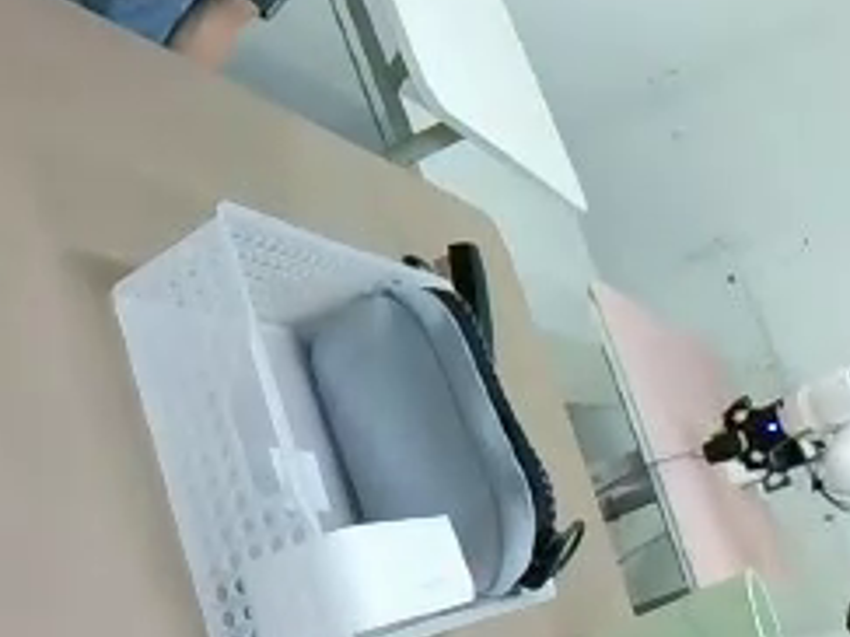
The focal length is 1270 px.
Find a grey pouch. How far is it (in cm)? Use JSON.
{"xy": [411, 397], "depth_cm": 71.8}
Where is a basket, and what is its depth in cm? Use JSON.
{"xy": [302, 582], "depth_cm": 53.3}
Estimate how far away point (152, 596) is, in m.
0.541
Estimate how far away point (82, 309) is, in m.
0.581
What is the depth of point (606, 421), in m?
2.138
